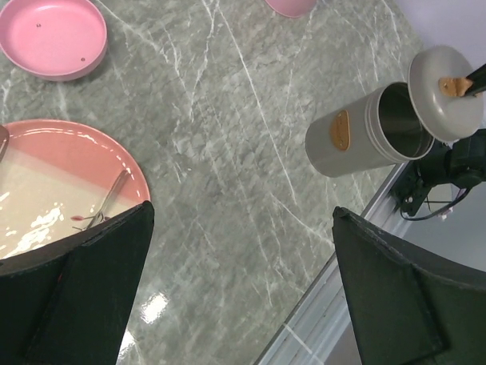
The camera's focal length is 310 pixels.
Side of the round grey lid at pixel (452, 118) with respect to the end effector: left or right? right
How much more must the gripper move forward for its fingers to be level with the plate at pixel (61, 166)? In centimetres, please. 15 cm
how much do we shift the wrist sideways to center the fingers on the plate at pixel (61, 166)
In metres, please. 0.22 m left
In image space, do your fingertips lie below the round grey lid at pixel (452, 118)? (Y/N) Y
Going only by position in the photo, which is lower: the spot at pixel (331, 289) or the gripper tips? the spot at pixel (331, 289)
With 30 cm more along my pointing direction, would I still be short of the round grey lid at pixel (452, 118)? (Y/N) N
